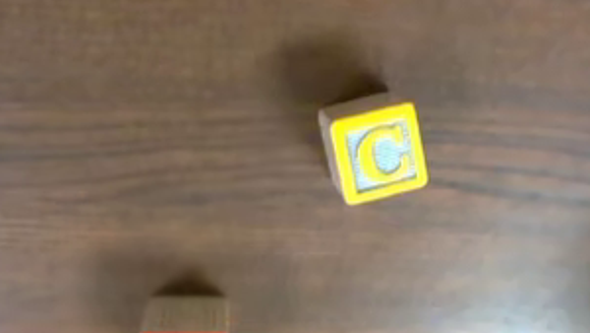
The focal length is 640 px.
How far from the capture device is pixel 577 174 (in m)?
0.258

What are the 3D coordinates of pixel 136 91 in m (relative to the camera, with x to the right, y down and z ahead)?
(-0.055, -0.027, 0.234)

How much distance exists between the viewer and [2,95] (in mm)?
231

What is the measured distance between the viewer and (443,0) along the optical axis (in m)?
0.237

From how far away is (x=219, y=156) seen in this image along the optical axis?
0.243 metres

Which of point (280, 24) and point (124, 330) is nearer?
point (280, 24)

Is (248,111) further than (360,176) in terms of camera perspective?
Yes

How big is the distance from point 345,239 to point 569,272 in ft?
0.337

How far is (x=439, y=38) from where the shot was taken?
0.240 meters

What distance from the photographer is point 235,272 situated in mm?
254

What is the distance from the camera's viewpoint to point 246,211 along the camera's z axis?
248 millimetres

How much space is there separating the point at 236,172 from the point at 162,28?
58 millimetres

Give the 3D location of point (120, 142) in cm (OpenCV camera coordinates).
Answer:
(-6.1, -0.9, 23.8)

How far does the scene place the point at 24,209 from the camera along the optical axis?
0.790 feet

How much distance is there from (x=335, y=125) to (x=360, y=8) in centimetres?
5.1

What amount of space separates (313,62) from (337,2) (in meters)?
0.023

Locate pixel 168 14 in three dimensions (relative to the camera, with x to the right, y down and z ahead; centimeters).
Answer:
(-4.3, -5.3, 22.9)

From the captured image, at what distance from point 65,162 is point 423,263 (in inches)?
5.60

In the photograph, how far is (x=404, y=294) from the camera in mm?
263

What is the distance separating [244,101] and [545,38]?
121 mm
